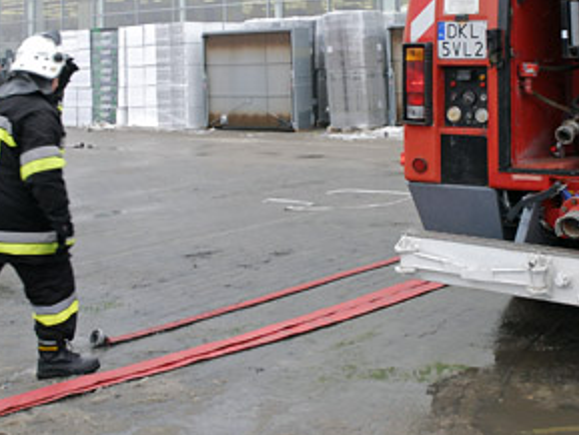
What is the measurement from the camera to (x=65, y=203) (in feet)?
14.4

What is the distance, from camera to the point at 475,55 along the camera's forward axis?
15.9 feet

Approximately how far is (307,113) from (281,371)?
17.9m

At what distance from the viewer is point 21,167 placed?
441cm

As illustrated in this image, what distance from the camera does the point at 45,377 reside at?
4.79 m

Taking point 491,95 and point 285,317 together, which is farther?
point 285,317

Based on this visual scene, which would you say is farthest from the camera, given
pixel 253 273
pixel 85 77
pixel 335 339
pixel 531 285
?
pixel 85 77

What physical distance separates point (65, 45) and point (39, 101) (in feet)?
71.1

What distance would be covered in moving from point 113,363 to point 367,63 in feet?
56.0

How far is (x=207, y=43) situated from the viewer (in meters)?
23.6

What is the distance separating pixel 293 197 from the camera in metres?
11.1

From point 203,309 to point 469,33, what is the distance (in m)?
2.48

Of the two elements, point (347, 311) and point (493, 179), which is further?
point (347, 311)

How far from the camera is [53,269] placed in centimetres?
464

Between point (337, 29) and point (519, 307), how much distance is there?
16.2 m

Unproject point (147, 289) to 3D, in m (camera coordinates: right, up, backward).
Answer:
(-0.99, -0.50, -6.72)

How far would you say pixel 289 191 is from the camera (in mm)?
11635

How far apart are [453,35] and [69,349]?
2544 millimetres

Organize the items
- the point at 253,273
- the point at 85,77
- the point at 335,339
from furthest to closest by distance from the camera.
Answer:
the point at 85,77 → the point at 253,273 → the point at 335,339

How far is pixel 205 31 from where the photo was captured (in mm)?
23641

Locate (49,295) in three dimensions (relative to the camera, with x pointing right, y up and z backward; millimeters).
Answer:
(-1163, -377, -4669)

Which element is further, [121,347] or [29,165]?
[121,347]

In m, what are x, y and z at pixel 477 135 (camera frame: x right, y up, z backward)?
(0.98, 0.43, -4.91)
